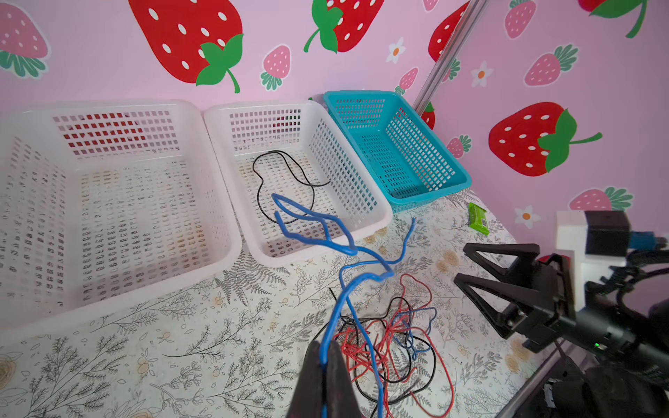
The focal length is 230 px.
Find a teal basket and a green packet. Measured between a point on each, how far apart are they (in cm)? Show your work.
Teal basket: at (416, 171), depth ≈ 65.9 cm
Green packet: at (477, 212), depth ≈ 62.1 cm
Gap in the image plane ≈ 18.2 cm
Depth gap = 65.9 − 62.1 = 3.8 cm
Straight-line distance = √(gap in the image plane² + depth gap²) = √(18.2² + 3.8²) = 18.6 cm
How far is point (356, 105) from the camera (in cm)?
64.4
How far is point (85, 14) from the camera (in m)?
0.330
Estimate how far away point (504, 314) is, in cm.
26.6
